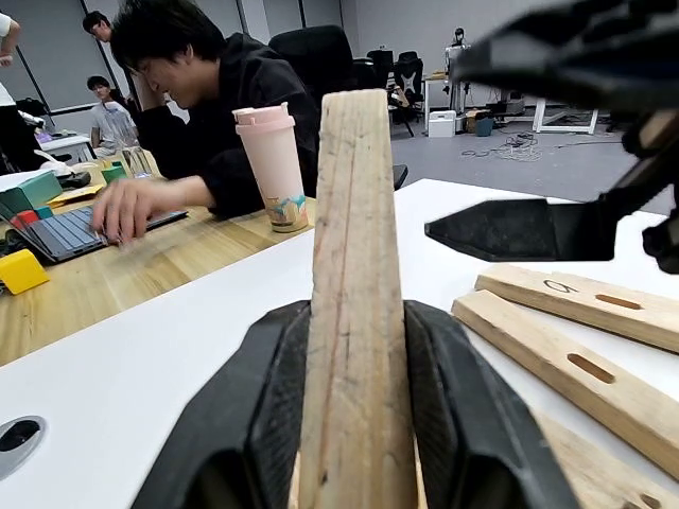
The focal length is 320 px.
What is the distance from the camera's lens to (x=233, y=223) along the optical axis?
0.595 metres

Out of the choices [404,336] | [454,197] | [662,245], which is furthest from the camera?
[454,197]

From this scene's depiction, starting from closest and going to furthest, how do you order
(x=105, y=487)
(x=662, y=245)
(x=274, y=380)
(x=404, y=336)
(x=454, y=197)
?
(x=274, y=380) < (x=404, y=336) < (x=662, y=245) < (x=105, y=487) < (x=454, y=197)

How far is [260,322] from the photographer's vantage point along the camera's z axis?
78 mm

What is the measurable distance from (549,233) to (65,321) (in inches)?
19.64

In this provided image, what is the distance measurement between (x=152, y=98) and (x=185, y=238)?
1.474ft

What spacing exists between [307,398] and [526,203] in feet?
0.420

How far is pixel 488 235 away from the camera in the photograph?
141 mm

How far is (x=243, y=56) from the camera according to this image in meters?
0.751

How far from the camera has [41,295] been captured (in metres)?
0.449

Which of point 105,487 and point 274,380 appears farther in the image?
point 105,487

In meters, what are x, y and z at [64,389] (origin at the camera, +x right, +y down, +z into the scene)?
(-0.255, 0.100, 0.286)

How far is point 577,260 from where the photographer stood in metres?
0.144

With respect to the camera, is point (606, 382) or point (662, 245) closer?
point (662, 245)

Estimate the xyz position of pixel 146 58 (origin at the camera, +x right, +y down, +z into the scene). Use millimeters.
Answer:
(-439, -477, 697)

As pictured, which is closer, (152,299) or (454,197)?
(152,299)

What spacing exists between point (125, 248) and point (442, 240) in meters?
0.585

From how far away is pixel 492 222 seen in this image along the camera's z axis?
0.142m

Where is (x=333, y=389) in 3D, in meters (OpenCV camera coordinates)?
(-0.004, 0.028, 0.079)

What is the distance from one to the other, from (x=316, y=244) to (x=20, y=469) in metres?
0.300

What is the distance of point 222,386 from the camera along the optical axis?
2.40 inches

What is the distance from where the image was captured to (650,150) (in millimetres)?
124

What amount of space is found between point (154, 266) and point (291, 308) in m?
0.483
